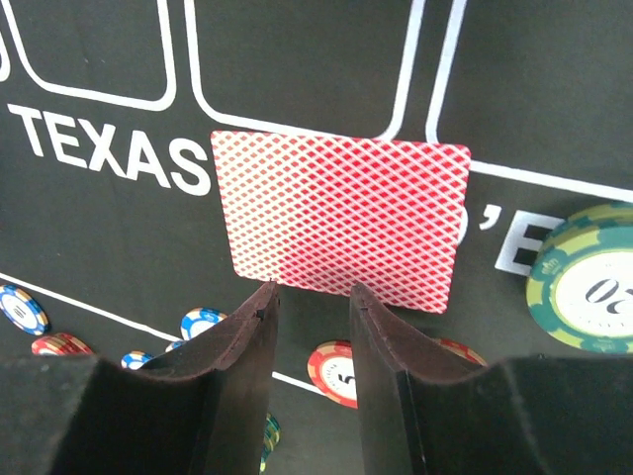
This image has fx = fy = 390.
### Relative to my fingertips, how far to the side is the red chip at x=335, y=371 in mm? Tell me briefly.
That's 10 millimeters to the right.

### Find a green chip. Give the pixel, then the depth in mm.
x=589, y=292, 100 millimeters

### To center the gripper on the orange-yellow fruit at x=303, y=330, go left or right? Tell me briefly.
I can't see the orange-yellow fruit here.

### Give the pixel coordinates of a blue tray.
I can't find the blue tray in this picture.

